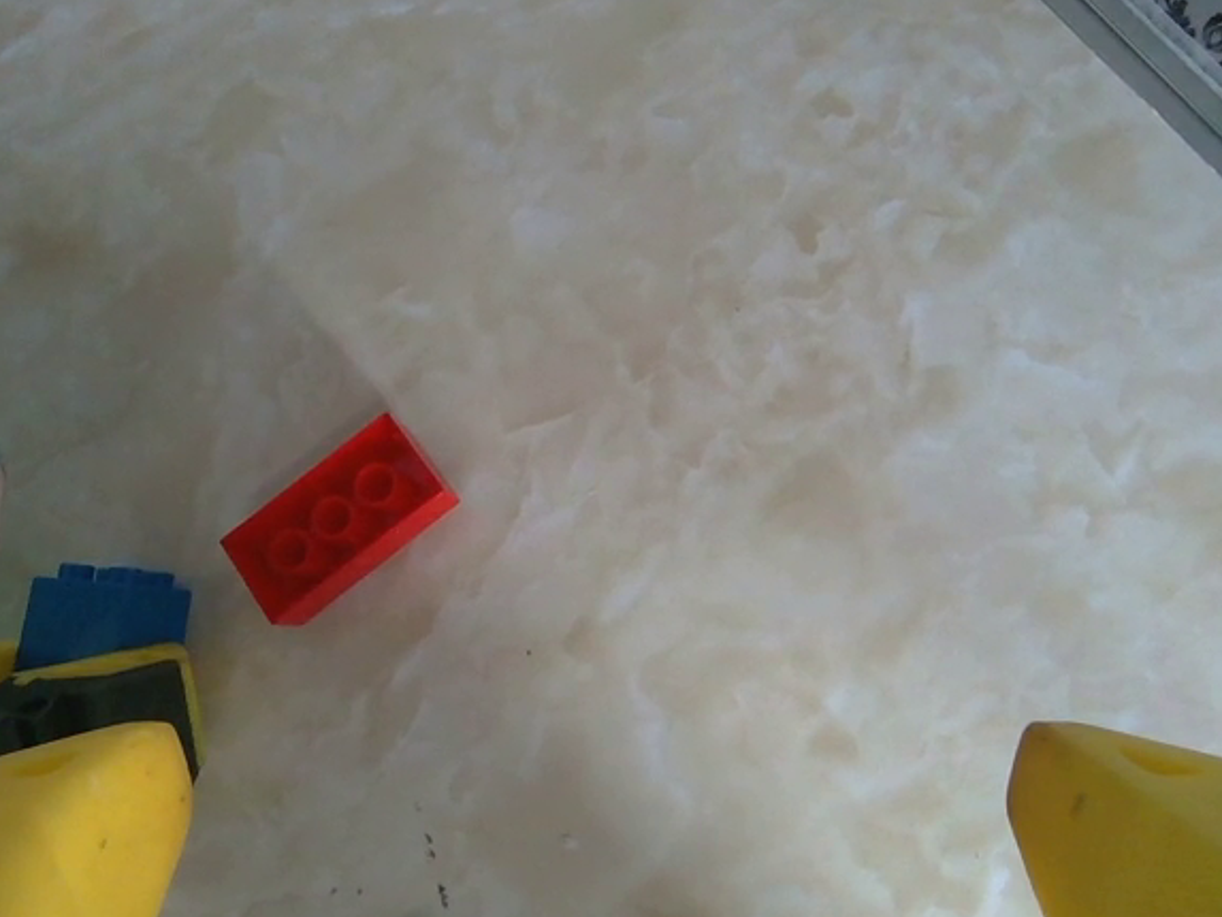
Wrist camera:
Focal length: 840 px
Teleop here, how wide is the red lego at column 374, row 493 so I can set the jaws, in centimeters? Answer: 3.5 cm.
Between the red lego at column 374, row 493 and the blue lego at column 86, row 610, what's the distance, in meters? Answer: 0.088 m.
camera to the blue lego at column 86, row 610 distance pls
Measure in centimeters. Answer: 24.0 cm.
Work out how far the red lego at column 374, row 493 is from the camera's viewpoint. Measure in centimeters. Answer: 25.2 cm.
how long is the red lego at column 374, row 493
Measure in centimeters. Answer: 6.5 cm.
